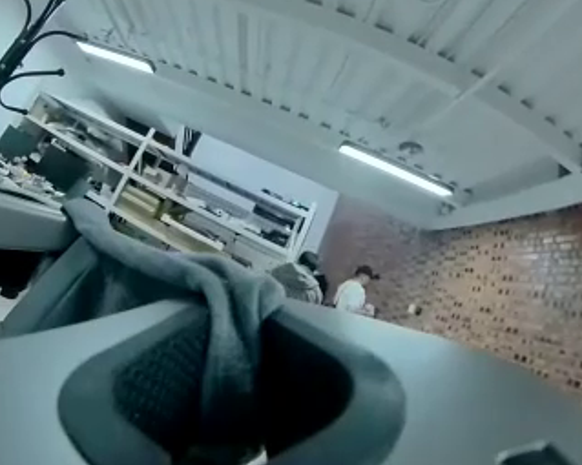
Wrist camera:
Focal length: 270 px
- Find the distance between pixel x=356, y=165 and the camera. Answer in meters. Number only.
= 3.42
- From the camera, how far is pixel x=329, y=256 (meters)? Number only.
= 6.59
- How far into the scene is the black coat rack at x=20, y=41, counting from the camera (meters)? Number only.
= 0.39
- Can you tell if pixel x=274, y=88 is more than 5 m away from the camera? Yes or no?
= No
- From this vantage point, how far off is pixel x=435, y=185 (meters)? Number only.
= 2.47
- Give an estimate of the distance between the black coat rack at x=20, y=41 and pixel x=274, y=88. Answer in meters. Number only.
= 2.44
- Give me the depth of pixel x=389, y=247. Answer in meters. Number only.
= 4.64
